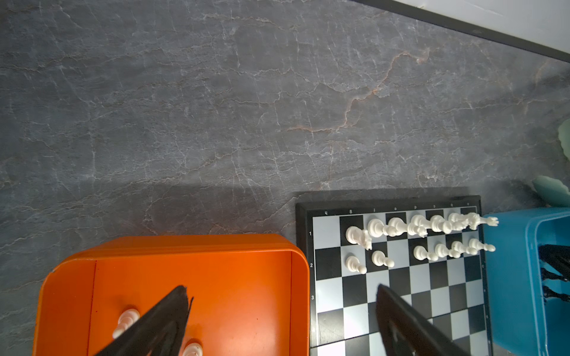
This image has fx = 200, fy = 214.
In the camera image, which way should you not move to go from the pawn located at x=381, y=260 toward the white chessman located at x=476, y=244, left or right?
left
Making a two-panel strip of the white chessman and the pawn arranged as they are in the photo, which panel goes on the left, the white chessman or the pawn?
the pawn
